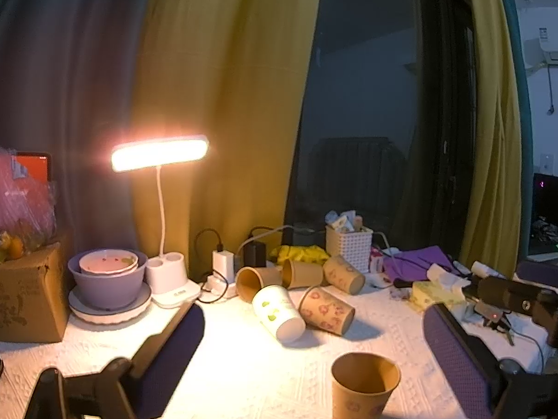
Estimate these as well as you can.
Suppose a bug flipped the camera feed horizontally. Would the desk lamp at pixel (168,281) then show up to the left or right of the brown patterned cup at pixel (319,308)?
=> Right.
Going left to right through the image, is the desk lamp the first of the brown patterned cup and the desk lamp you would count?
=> Yes.
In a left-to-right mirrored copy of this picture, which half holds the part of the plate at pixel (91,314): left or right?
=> Right.
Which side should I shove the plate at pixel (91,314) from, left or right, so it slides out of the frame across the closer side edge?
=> Right.
